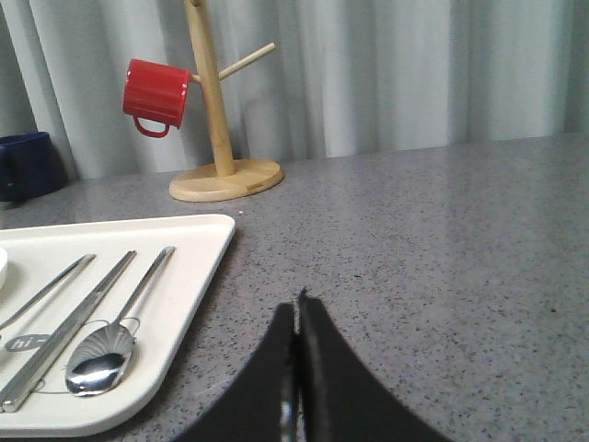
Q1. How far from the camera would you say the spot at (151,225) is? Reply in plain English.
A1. The distance from the camera to the spot at (151,225) is 462 mm.

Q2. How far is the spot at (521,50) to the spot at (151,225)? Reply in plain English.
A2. The spot at (151,225) lies at a distance from the spot at (521,50) of about 520 mm.

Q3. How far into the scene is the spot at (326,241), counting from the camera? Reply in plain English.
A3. The camera is separated from the spot at (326,241) by 401 mm.

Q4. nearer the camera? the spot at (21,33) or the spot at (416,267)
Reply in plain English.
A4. Of the spot at (21,33) and the spot at (416,267), the lower depth value goes to the spot at (416,267).

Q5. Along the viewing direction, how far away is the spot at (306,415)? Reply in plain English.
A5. The camera's distance to the spot at (306,415) comes out to 91 mm.

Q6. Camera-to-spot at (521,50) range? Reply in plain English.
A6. The range from the camera to the spot at (521,50) is 604 mm.

